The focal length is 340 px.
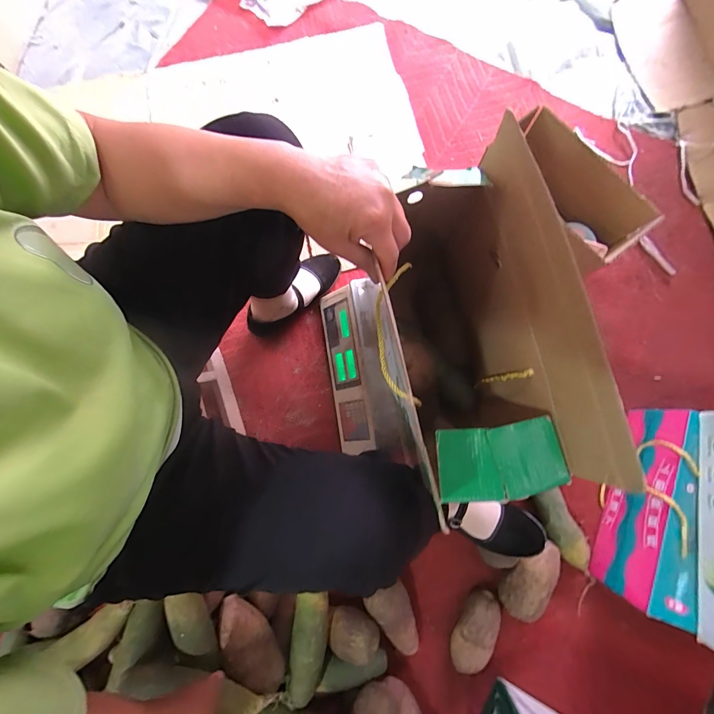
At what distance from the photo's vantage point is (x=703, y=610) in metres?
0.50

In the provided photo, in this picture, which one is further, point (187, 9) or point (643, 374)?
point (187, 9)

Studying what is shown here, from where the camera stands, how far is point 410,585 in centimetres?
64.5

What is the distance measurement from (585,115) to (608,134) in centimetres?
7.6

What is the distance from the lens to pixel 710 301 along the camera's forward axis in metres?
0.75

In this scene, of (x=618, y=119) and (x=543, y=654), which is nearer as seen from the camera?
(x=543, y=654)

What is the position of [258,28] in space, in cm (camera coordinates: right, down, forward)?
(-26.2, -87.4, 89.5)

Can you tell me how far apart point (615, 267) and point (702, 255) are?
22.0cm

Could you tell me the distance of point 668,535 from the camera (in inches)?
21.25

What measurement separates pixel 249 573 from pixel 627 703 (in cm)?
75.7

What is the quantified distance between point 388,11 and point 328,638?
147.8 cm

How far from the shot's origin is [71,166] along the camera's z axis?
0.852 ft

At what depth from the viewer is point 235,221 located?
45.5 centimetres

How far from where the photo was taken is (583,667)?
61.2 cm

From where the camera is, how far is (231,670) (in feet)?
1.70

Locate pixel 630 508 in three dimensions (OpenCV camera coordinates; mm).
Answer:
(485, 267, 595)

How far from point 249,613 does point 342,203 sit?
2.145 feet

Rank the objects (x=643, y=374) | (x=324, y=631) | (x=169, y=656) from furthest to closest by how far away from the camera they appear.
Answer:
1. (x=643, y=374)
2. (x=324, y=631)
3. (x=169, y=656)

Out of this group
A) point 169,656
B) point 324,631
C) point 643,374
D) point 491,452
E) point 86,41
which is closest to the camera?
point 491,452

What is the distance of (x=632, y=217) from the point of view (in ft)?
1.84

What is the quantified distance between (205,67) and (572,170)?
92.1cm

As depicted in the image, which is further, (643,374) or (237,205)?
(643,374)

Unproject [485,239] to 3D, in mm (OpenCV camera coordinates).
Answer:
(171, -156, 446)
